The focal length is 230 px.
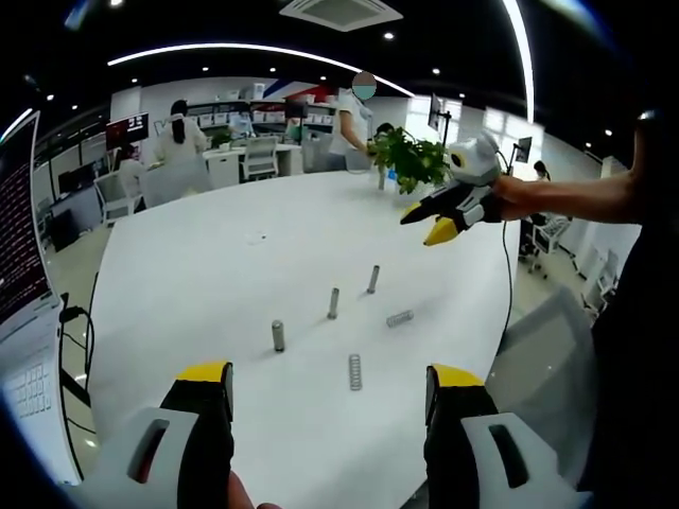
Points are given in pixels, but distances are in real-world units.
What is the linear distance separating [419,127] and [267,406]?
642.4 centimetres

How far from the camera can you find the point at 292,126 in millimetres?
3804

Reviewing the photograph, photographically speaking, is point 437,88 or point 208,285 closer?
point 208,285

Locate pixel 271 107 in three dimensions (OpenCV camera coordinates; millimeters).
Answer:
(-1616, -4038, 4564)

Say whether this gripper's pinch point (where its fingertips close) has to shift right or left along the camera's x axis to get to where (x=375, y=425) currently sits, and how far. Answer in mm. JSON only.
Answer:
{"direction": "right", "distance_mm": 46}

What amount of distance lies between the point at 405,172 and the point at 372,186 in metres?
0.373

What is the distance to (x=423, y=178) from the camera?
31.73 inches

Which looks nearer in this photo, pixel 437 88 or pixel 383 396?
pixel 383 396

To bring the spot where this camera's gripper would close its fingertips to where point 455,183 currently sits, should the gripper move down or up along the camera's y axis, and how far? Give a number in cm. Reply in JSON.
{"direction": "up", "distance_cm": 19.0}

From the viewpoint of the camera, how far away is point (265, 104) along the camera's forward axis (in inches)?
175.35

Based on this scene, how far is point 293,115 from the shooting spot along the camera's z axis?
3433 mm

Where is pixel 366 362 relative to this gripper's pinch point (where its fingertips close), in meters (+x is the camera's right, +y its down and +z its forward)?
(0.042, 0.079, 0.180)

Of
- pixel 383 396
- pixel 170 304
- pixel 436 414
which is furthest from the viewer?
pixel 170 304

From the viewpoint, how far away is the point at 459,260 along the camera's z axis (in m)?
0.565

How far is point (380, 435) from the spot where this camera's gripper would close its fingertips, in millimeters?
175

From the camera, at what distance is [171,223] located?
61.4 cm

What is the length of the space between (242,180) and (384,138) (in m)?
2.511

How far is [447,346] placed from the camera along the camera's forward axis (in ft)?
1.056

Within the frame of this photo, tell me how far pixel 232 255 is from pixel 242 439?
401 millimetres

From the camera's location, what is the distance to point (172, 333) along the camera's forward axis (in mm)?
285

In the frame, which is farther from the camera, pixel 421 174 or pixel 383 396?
pixel 421 174

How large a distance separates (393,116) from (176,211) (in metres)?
6.353

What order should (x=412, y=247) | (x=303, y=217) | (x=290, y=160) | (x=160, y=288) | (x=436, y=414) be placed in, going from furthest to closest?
(x=290, y=160) > (x=303, y=217) > (x=412, y=247) > (x=160, y=288) > (x=436, y=414)

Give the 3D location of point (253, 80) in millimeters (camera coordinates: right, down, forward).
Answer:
(-2054, -4691, 3967)

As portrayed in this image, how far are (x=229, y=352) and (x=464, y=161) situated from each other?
0.434 meters

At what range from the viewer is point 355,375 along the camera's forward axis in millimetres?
275

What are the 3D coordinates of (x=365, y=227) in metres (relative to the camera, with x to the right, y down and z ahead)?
(0.095, -0.114, 0.671)
